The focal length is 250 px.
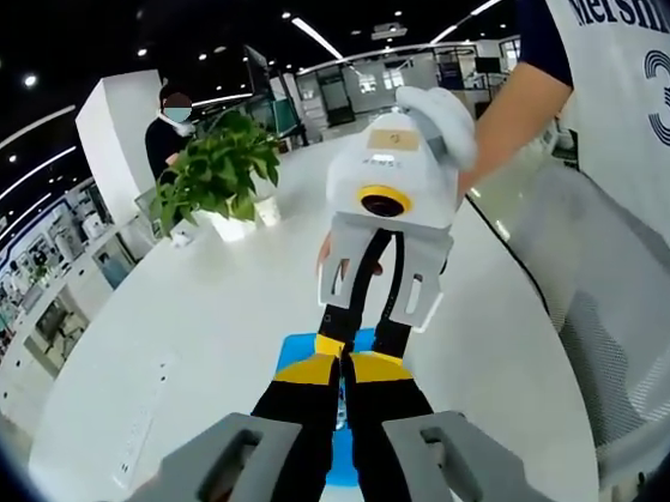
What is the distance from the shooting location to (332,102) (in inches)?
205.94

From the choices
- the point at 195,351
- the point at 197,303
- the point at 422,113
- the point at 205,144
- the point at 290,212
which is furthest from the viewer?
the point at 290,212

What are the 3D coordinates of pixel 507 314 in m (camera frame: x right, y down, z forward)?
(0.224, 0.085, 0.268)

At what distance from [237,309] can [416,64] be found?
615.1cm

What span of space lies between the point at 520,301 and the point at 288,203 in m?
0.714

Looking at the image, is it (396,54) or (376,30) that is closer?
(376,30)

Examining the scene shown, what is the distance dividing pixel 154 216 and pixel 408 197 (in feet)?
2.135

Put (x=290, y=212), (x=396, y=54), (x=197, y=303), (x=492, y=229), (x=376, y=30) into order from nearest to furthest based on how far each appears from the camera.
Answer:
(x=492, y=229) → (x=197, y=303) → (x=290, y=212) → (x=376, y=30) → (x=396, y=54)

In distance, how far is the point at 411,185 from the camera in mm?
111

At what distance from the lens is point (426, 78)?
14.693 feet

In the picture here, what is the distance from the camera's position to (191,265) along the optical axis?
646mm

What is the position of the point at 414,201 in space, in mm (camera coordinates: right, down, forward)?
(39, -24, 119)

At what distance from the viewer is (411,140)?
4.38 inches

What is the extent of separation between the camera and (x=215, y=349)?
0.363 m

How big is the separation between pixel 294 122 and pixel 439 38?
5.090 m

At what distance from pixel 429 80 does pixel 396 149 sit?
615.1 centimetres

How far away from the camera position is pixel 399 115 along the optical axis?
121 millimetres

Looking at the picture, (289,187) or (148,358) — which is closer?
(148,358)

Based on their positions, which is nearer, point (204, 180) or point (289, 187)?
point (204, 180)

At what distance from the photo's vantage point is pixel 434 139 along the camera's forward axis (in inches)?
4.57

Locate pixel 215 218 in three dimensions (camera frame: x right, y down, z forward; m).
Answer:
(-0.333, -0.087, 0.645)

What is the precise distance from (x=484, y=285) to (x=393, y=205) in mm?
282

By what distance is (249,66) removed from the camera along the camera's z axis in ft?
3.917
